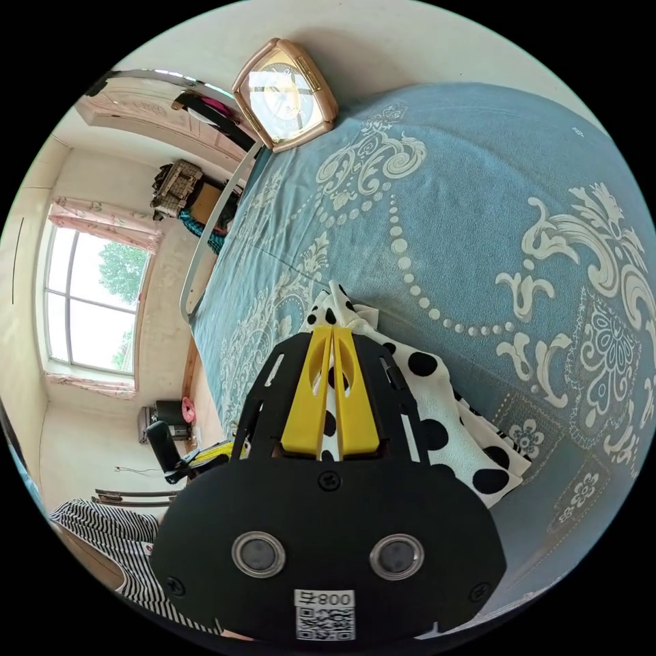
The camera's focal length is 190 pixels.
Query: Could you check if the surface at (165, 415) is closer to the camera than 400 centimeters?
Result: yes
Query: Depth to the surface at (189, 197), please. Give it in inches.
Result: Approximately 45.2 inches.
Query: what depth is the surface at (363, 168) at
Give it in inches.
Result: Maybe 8.6 inches.
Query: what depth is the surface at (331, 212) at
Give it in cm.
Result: Estimated at 24.7 centimeters.
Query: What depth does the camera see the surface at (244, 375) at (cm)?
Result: The depth is 32.7 centimeters.
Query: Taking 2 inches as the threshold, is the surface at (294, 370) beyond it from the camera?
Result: yes
